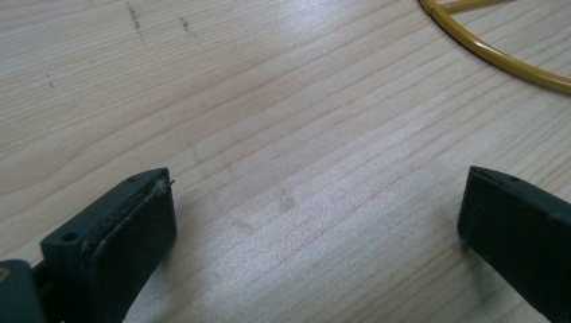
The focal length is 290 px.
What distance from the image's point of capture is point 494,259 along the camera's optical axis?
8.3 centimetres

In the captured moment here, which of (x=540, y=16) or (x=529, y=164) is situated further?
(x=540, y=16)

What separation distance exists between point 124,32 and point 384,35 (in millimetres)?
147

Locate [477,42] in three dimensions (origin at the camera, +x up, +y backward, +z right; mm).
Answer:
(65, -158, 106)

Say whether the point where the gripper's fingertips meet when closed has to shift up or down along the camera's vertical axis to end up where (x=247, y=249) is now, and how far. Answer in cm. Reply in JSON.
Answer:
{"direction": "down", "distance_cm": 2.9}

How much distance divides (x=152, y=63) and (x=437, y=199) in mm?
155

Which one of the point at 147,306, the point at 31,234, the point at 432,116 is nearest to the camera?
the point at 147,306

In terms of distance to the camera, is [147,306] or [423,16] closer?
[147,306]

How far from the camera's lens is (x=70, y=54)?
0.15m

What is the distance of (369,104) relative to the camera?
14.6 centimetres

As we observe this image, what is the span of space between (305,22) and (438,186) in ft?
0.38

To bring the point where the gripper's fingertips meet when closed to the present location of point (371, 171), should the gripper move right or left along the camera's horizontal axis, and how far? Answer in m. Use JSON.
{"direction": "right", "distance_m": 0.028}

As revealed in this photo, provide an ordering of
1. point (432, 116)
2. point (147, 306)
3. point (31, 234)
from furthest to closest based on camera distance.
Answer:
point (432, 116) > point (31, 234) > point (147, 306)

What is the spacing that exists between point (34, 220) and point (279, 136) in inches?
4.26

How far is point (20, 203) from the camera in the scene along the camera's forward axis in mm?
121

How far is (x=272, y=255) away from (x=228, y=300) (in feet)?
0.08

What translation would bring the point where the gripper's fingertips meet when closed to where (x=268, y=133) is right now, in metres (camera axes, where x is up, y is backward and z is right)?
(0.019, -0.025, -0.018)

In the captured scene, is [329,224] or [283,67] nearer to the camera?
[329,224]

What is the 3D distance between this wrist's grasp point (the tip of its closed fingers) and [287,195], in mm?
18

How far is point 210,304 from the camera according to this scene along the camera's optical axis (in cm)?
10.8

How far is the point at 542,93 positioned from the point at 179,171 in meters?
0.19

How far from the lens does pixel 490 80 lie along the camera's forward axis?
15.5 cm

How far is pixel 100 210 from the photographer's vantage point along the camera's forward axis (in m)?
0.07

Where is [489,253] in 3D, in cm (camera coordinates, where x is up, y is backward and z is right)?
(-2.7, -8.5, 6.0)

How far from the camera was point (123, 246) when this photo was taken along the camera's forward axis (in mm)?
67

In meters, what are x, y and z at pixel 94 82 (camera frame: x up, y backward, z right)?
(0.040, -0.147, -0.096)

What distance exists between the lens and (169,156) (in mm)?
132
